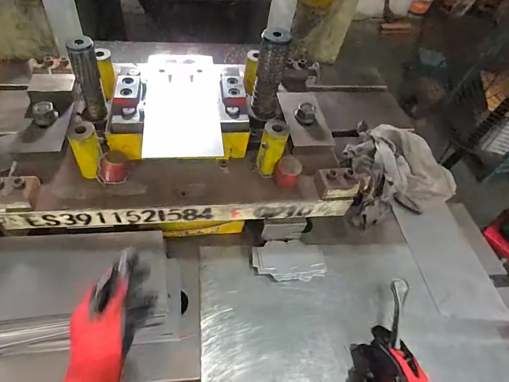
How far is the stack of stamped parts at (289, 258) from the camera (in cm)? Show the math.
Opposite edges: (251, 261), (325, 261)
Real size ≈ 13.2 cm
Apparent size = 325 - 251 = 74 px
Focal length ≈ 340 px
Distance = focal length × real size / apparent size = 340 × 13.2 / 74 = 60.6 cm
